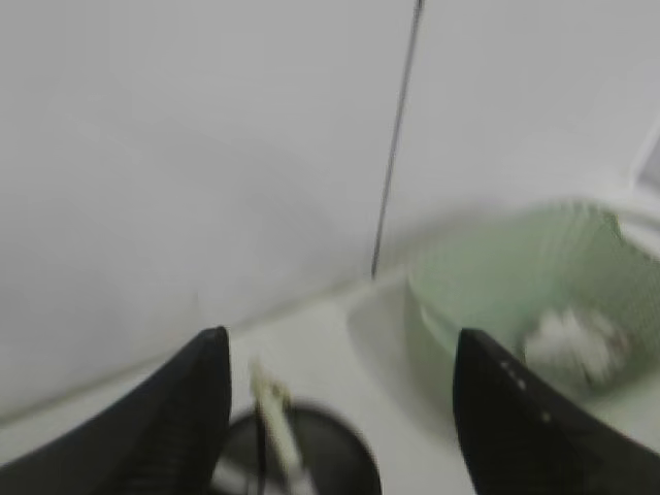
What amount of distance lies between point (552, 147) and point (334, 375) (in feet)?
0.959

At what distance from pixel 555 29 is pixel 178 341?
0.353m

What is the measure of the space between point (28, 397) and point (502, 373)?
0.330 m

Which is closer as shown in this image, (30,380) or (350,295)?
(30,380)

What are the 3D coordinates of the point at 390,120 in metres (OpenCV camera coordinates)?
(0.040, -0.072, 0.336)

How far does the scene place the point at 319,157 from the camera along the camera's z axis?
32.4cm

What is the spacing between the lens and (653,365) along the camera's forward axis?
37.2 cm

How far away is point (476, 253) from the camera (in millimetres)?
387

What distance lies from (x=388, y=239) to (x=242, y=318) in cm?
13.5

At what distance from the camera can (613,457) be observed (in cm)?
6.9

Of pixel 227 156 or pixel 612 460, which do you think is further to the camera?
pixel 227 156

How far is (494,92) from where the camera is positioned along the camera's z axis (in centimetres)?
37.8

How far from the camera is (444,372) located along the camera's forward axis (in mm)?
316

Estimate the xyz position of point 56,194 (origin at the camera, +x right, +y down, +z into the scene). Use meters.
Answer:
(-0.134, -0.017, 0.251)

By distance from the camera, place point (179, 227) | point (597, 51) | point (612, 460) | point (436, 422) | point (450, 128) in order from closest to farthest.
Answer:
point (612, 460)
point (179, 227)
point (436, 422)
point (450, 128)
point (597, 51)

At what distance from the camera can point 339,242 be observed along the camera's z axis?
1.297 feet

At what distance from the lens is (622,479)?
6.4 centimetres
